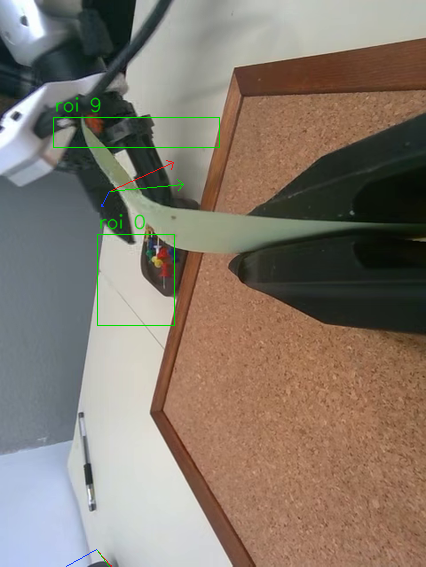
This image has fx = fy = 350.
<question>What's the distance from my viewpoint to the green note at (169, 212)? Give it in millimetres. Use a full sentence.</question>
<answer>From the lens, the green note at (169, 212) is about 75 mm away.</answer>
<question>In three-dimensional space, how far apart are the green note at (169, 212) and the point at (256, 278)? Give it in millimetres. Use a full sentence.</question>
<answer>As the crow flies, the green note at (169, 212) to the point at (256, 278) is 24 mm.</answer>
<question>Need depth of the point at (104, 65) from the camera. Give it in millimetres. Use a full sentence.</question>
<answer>Relative to the camera, the point at (104, 65) sits at a depth of 244 mm.</answer>
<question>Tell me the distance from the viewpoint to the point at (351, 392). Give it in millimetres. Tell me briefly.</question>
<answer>The point at (351, 392) sits 154 mm from the camera.</answer>
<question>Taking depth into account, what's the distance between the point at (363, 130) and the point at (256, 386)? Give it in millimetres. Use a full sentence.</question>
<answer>The distance separating the point at (363, 130) and the point at (256, 386) is roughly 146 mm.</answer>
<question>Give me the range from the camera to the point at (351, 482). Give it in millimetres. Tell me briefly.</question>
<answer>The depth at the point at (351, 482) is 152 mm.</answer>
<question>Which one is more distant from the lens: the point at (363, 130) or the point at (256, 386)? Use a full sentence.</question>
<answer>Between the point at (363, 130) and the point at (256, 386), the object deeper in the scene is the point at (256, 386).</answer>
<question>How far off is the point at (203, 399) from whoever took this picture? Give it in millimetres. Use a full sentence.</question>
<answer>The distance from the camera to the point at (203, 399) comes out to 255 mm.</answer>
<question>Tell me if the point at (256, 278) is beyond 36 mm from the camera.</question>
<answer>Yes</answer>
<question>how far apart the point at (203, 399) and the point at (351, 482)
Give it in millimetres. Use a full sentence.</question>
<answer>The point at (351, 482) lies at a distance from the point at (203, 399) of about 124 mm.</answer>
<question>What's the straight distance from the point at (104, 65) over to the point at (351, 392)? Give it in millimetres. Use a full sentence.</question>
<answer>The distance from the point at (104, 65) to the point at (351, 392) is 263 mm.</answer>
